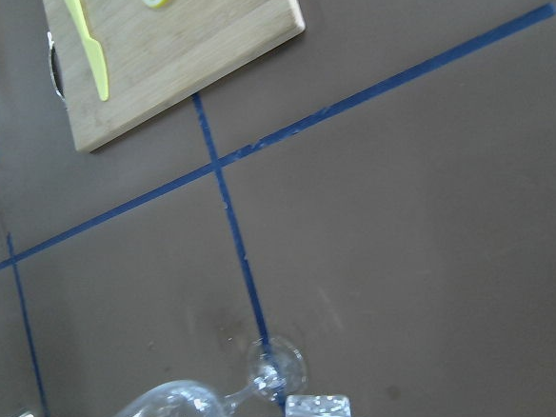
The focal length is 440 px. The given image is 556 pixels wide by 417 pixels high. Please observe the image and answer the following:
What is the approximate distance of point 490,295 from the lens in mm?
340

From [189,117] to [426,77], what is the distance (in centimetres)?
25.2

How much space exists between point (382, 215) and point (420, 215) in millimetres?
32

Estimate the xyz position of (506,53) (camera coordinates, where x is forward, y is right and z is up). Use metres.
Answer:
(0.331, 0.173, 0.117)

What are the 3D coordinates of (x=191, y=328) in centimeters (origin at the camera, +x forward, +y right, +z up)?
(49.0, -9.6, -13.4)

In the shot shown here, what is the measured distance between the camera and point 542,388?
1.060 feet

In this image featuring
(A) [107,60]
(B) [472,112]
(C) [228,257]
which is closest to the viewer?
(B) [472,112]

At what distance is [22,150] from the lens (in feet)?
2.111

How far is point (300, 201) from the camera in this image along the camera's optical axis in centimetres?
42.0

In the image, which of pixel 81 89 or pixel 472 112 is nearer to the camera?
pixel 472 112

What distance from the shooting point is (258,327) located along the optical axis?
0.446m

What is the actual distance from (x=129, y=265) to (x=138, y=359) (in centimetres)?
11.4

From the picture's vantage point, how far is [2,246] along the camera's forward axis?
2.215ft

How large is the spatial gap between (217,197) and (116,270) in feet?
0.595

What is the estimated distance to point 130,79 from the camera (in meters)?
0.507

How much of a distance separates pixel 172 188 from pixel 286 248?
0.158 metres

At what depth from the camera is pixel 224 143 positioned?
463 millimetres

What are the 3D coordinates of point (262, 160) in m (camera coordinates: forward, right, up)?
(0.440, -0.016, 0.048)

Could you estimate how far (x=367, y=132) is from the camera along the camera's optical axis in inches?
15.20

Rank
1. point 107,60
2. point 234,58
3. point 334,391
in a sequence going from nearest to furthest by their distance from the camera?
point 334,391, point 234,58, point 107,60

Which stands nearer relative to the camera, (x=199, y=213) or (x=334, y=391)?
(x=334, y=391)

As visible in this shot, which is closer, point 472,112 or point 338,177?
point 472,112

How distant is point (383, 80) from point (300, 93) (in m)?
0.080
